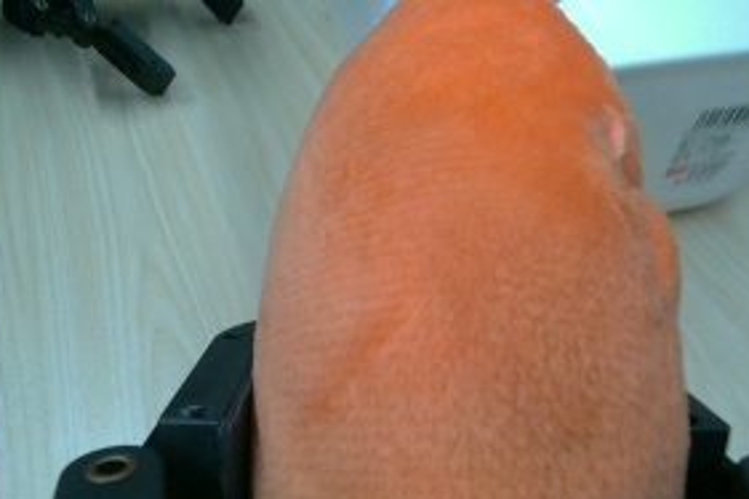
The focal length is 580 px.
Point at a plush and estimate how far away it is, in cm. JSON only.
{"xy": [467, 348], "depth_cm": 6.2}
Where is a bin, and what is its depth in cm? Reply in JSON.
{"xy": [713, 108], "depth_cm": 20.7}
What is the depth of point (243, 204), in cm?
28.1
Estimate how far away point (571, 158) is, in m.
0.069
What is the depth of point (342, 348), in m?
0.067
